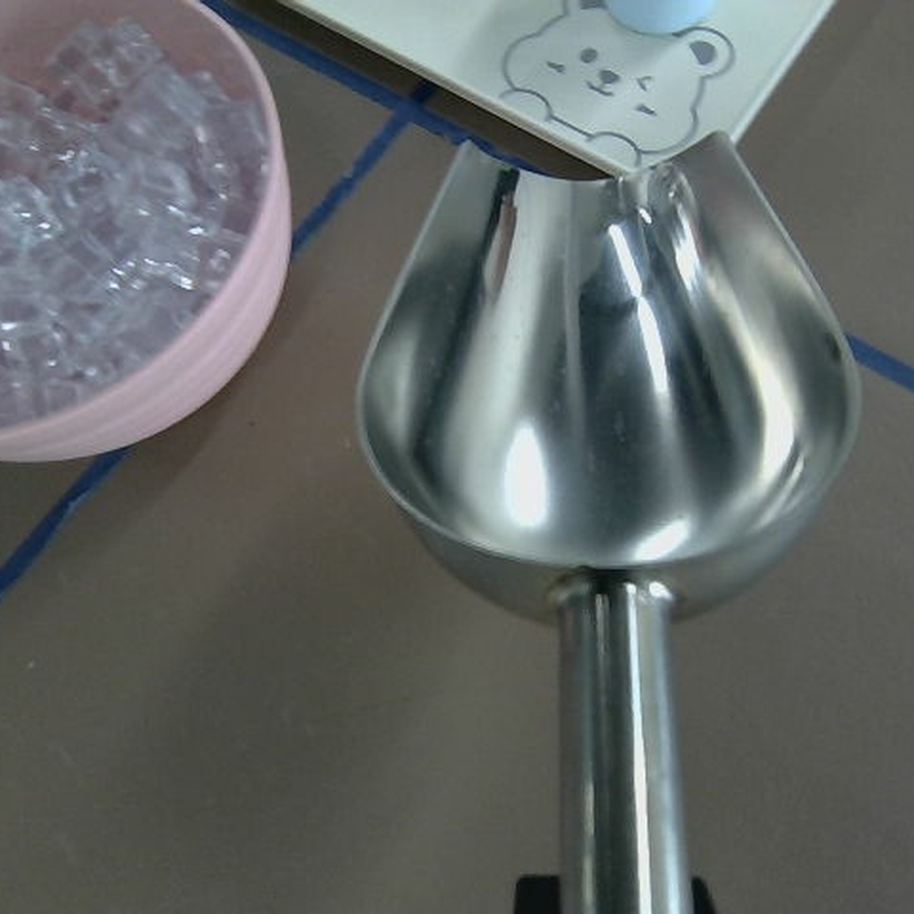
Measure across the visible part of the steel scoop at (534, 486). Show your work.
True span ≈ 9.9 cm
Edges: (361, 426), (766, 567)
Span in pixels = √((766 - 361)² + (567 - 426)²) = 429 px
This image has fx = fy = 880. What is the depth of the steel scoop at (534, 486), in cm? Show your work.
Distance = focal length × true span / span in pixels = 880 × 9.9 / 429 = 20.3 cm
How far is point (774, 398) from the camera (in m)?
0.204
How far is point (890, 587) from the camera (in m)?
0.346
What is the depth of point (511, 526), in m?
0.199
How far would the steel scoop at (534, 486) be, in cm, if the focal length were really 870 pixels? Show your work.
Distance = focal length × true span / span in pixels = 870 × 9.9 / 429 = 20.1 cm
